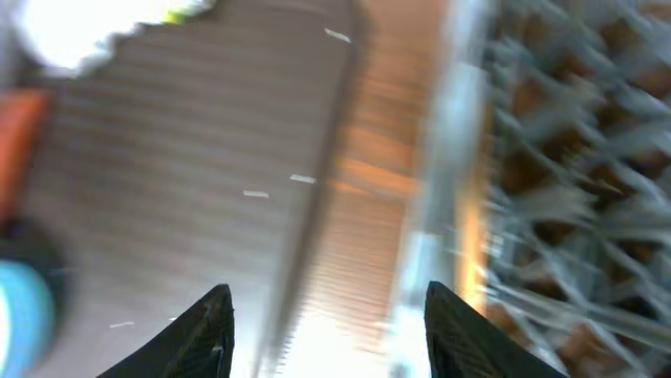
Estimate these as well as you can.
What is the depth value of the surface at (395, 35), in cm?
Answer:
27.4 centimetres
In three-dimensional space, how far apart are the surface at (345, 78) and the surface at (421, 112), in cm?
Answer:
6.6 centimetres
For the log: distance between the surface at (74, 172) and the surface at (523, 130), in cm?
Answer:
36.5 centimetres
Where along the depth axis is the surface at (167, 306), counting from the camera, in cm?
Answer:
26.5 centimetres
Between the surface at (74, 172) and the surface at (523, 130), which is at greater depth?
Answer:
the surface at (74, 172)
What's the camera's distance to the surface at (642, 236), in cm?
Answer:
21.5 centimetres
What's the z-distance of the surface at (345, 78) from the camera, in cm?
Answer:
27.1 centimetres
